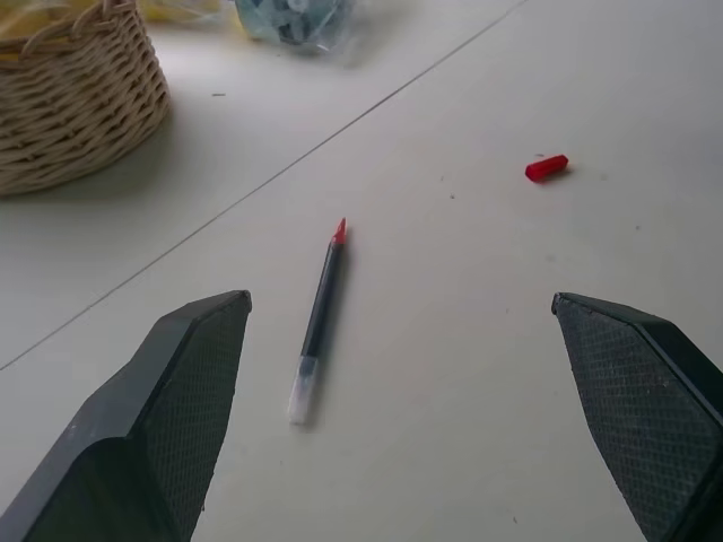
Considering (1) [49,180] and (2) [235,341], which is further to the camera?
(1) [49,180]

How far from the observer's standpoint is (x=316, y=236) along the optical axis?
286 millimetres

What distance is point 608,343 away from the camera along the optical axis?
3.24 inches

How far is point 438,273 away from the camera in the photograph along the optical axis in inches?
10.36

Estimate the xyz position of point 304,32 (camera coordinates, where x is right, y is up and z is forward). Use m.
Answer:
(-0.054, 0.231, 0.422)

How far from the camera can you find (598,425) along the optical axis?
85 millimetres

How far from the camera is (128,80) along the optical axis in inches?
12.71

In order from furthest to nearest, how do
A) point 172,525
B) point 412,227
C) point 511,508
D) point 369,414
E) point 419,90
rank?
point 419,90
point 412,227
point 369,414
point 511,508
point 172,525

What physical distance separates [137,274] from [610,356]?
26.6 cm

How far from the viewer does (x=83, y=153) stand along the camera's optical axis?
31.3cm

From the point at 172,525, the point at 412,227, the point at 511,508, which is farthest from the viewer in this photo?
the point at 412,227

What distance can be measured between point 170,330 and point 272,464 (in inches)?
5.77

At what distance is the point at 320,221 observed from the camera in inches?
11.57

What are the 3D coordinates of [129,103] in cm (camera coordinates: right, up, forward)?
(-17.2, 12.6, 32.8)

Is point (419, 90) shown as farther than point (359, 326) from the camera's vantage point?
Yes

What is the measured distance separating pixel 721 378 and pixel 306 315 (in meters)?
0.20

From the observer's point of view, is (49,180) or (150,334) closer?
(150,334)

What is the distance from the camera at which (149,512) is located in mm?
61

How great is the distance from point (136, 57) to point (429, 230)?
25.4 centimetres

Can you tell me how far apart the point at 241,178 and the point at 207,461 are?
0.28m

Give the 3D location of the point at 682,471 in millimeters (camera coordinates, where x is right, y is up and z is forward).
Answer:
(47, -29, 63)

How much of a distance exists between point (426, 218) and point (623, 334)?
0.22 m

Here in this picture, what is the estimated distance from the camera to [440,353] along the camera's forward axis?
230 mm
